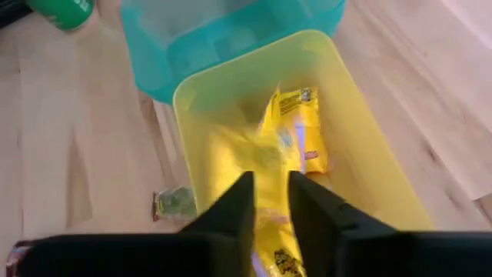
left/right + up/down from the tool axis to the teal bin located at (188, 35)
A) left 8.6cm, down 6.8cm B) left 8.6cm, up 6.8cm C) right 8.6cm, up 6.8cm D) right 8.6cm, down 6.8cm
B) left 8.6cm, up 6.8cm
10cm forward along the gripper axis — would that still leave it short of the teal bin?
A) No B) Yes
B) Yes
